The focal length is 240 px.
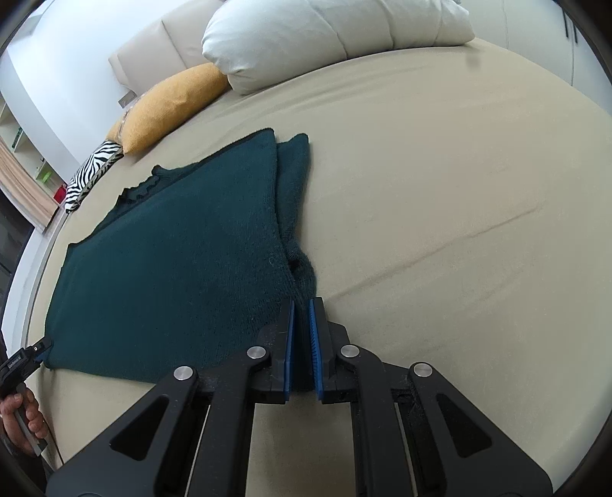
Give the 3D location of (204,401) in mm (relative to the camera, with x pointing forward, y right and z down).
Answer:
(60, -31, 51)

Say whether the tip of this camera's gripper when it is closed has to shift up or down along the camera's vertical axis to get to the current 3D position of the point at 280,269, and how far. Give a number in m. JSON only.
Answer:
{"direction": "up", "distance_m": 0.022}

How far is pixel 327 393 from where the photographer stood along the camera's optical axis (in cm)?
6.5

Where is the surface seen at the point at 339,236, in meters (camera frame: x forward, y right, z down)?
(0.150, 0.026, -0.006)

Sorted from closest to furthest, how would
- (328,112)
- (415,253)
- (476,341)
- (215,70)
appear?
(476,341) → (415,253) → (328,112) → (215,70)

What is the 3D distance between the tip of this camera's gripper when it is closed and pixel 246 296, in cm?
3.6

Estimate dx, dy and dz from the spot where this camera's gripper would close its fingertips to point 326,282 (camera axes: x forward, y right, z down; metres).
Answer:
(0.007, 0.015, -0.015)

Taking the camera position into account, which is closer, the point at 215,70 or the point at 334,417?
the point at 334,417

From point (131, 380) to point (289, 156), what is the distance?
0.805 feet

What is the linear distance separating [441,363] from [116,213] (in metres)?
0.449

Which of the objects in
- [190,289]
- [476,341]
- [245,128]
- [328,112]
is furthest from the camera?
[245,128]

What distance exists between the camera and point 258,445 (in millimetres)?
93

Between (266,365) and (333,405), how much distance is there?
0.170ft

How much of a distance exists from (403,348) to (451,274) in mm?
50

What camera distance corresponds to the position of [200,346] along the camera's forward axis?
133 mm

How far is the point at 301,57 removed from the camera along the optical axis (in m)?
0.324

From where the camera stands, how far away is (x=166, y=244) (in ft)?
0.622

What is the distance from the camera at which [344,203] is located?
0.537 ft

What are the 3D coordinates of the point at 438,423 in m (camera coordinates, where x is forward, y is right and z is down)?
(0.041, 0.038, 0.048)

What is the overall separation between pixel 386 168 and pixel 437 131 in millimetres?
78

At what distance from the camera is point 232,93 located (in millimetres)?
469

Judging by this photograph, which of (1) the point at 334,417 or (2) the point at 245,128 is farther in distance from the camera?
(2) the point at 245,128

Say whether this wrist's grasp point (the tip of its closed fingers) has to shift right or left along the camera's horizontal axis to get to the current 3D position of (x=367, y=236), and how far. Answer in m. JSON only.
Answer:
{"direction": "right", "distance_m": 0.042}

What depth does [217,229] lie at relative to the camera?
0.177 meters

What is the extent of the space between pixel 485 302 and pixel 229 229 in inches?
6.97

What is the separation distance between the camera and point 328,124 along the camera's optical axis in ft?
0.747

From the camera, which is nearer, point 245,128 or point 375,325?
point 375,325
